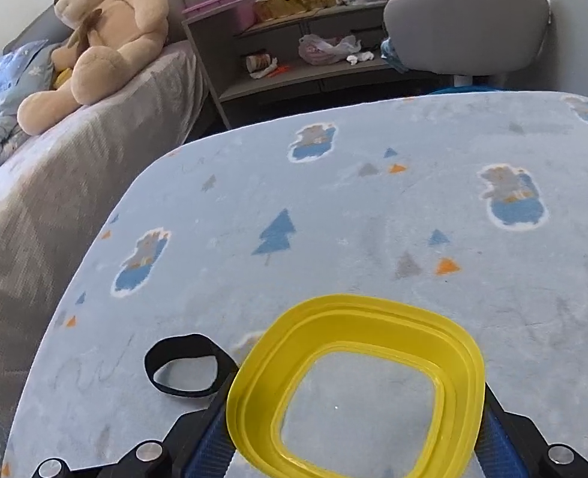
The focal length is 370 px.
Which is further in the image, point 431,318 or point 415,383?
point 415,383

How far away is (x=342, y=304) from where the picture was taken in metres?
0.12

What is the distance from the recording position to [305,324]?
0.397 feet

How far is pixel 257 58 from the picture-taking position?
1302 mm

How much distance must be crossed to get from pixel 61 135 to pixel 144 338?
850mm

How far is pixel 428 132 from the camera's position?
366 millimetres

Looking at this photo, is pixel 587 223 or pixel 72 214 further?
pixel 72 214

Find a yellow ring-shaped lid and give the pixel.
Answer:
(357, 406)

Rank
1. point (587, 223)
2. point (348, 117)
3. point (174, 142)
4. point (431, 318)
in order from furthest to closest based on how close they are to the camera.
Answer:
point (174, 142) → point (348, 117) → point (587, 223) → point (431, 318)

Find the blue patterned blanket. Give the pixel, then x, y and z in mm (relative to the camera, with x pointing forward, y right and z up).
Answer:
(566, 304), at (179, 166, -36)

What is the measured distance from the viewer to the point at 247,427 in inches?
3.74

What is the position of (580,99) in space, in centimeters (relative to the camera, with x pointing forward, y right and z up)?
(35.5, 36.5, 20.3)

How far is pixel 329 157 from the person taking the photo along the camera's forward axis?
37.7 cm

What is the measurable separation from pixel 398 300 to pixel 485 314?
5.6cm

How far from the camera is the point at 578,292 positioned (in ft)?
0.59

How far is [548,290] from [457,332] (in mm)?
138

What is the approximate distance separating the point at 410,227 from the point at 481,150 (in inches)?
5.15

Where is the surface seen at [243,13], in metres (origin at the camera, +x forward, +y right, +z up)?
(1.341, -0.250, 0.951)

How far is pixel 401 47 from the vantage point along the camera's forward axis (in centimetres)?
70.0
